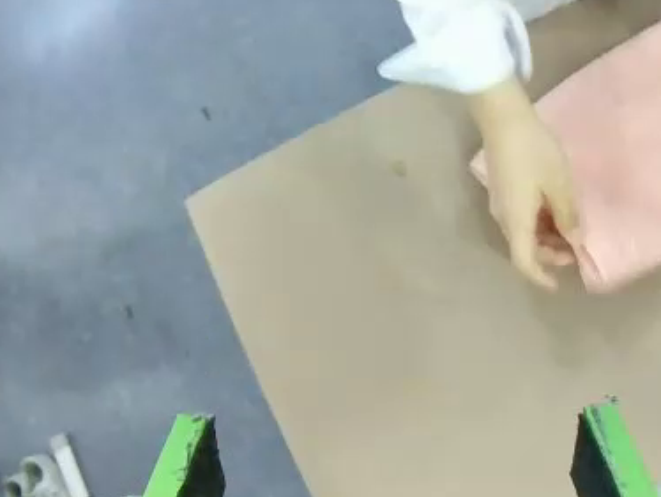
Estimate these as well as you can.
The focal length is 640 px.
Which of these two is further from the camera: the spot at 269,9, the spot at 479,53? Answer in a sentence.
Of the pair the spot at 269,9 and the spot at 479,53, the one farther out is the spot at 269,9.
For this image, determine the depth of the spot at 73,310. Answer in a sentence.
From where the picture was taken, the spot at 73,310 is about 182.5 cm away.
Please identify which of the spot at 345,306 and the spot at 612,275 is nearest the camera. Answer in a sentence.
Between the spot at 345,306 and the spot at 612,275, the one that comes first in depth is the spot at 612,275.
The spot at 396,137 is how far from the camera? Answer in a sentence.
The depth of the spot at 396,137 is 76.2 cm.
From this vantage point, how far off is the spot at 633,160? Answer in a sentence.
Seen from the camera, the spot at 633,160 lies at a depth of 67.0 cm.
